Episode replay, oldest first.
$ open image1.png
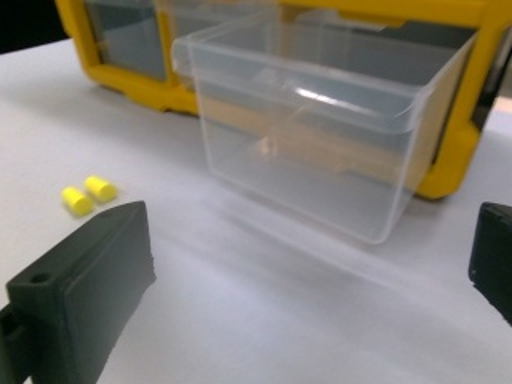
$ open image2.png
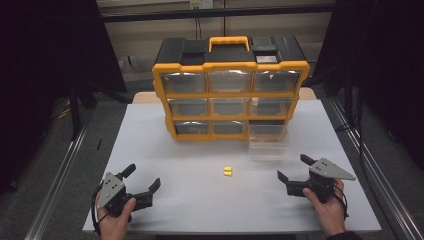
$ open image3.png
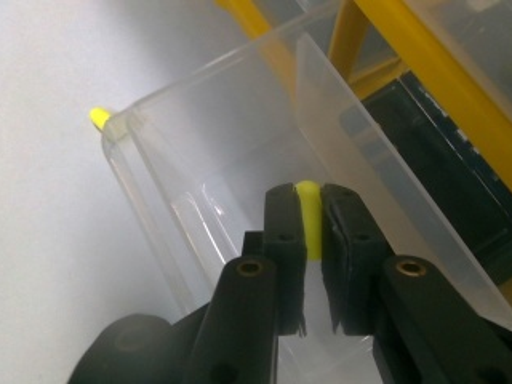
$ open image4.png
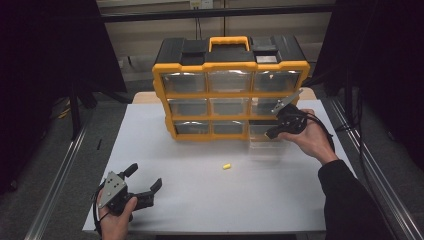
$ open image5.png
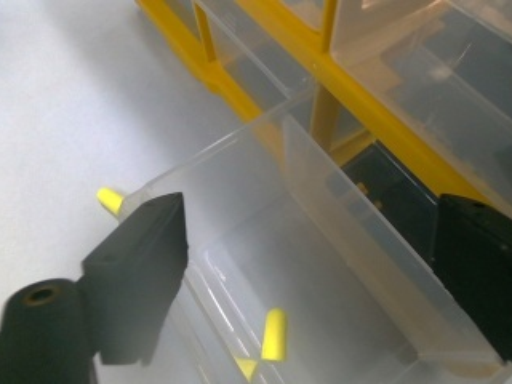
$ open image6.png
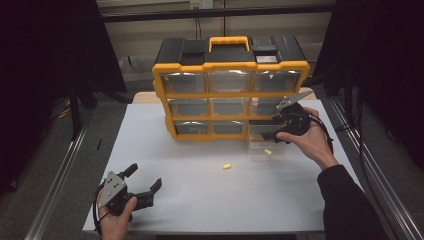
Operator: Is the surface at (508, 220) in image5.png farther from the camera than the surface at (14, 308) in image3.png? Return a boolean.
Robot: false
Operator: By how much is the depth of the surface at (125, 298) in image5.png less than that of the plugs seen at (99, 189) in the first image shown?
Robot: 16.8 cm
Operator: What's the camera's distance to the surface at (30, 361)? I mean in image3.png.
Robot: about 19.2 cm
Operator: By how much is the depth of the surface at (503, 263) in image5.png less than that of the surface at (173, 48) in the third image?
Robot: 17.6 cm
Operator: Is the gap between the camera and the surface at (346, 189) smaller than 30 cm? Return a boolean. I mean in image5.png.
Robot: true
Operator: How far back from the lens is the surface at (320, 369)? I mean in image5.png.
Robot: about 18.9 cm
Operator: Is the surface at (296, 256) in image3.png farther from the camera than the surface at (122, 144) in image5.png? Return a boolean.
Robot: false
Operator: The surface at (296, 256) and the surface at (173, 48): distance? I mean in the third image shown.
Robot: about 21.5 cm
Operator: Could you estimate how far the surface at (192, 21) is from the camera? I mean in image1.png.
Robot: about 28.3 cm
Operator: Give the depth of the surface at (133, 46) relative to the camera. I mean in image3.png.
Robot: about 24.4 cm
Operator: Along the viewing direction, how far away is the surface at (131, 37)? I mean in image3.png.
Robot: about 24.6 cm
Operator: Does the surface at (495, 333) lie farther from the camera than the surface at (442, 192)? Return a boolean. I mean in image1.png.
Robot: false
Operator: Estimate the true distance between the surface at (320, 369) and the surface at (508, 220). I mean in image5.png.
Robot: about 14.8 cm
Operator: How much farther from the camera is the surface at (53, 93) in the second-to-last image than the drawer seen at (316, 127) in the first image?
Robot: 14.7 cm
